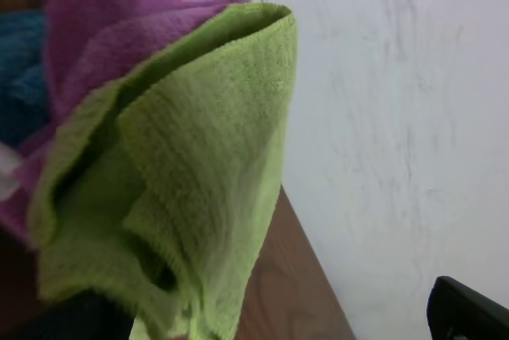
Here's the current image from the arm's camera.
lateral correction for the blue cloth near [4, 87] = left
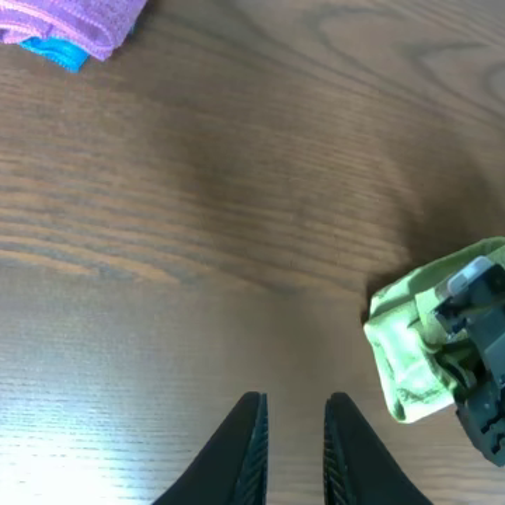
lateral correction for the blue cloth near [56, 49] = left
